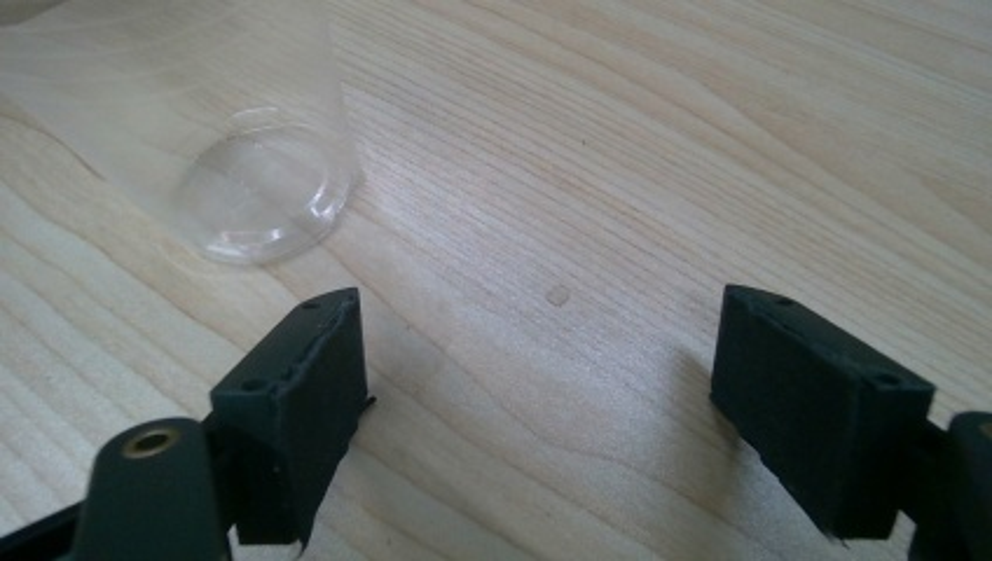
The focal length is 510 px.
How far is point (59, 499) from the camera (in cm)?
9.2
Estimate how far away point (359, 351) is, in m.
0.087
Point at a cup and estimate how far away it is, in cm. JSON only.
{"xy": [183, 87], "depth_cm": 14.8}
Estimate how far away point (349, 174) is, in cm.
13.0
